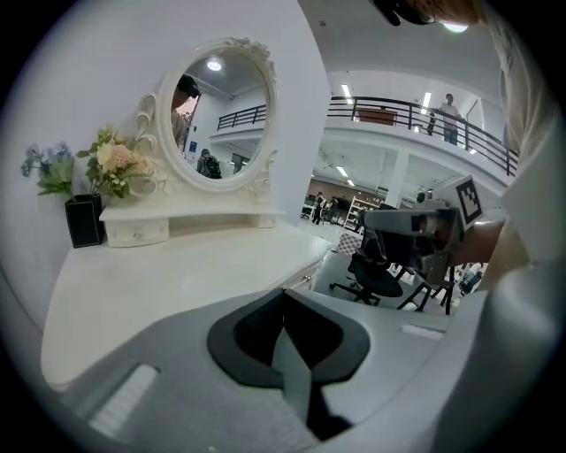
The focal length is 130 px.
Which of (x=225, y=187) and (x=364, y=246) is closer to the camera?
(x=225, y=187)

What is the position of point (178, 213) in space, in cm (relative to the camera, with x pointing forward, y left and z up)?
(32.6, 29.6, 3.3)

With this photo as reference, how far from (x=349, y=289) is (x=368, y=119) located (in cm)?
338.9

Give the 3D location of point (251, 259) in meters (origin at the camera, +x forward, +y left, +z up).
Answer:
(0.391, 0.091, -0.105)

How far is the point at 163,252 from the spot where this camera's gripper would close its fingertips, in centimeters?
36.4

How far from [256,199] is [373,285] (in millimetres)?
1214

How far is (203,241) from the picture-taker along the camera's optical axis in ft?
1.33

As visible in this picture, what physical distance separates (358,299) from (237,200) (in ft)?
5.23

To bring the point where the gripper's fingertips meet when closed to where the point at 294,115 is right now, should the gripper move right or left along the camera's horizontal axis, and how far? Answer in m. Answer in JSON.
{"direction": "right", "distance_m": 0.074}

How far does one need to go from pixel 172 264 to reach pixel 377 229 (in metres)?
0.41

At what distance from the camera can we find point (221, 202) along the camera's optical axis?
550 millimetres

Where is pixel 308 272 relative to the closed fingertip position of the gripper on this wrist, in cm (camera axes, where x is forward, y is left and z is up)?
(42.4, -10.2, -14.7)

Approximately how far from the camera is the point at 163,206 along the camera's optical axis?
32.9cm

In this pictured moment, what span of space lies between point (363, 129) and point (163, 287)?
3.42 m

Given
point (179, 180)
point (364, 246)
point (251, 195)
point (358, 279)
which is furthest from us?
point (364, 246)

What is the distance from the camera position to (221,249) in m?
0.40

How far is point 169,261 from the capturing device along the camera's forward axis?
0.26 metres

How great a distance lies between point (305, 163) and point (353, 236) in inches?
101.93

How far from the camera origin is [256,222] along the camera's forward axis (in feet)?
2.12

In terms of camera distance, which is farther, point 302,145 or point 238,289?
point 302,145

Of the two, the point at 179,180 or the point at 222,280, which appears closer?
the point at 222,280

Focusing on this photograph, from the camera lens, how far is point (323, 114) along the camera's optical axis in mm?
979

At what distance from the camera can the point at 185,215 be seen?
0.34 meters

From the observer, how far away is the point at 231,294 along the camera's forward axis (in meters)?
0.25

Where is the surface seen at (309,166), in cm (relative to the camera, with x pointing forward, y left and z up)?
(108.9, -23.5, 50.6)

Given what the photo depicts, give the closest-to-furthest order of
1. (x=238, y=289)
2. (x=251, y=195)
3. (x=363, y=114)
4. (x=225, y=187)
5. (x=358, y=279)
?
(x=238, y=289), (x=225, y=187), (x=251, y=195), (x=358, y=279), (x=363, y=114)

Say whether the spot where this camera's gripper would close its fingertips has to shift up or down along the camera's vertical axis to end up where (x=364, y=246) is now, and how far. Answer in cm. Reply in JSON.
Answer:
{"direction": "down", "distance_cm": 19.1}
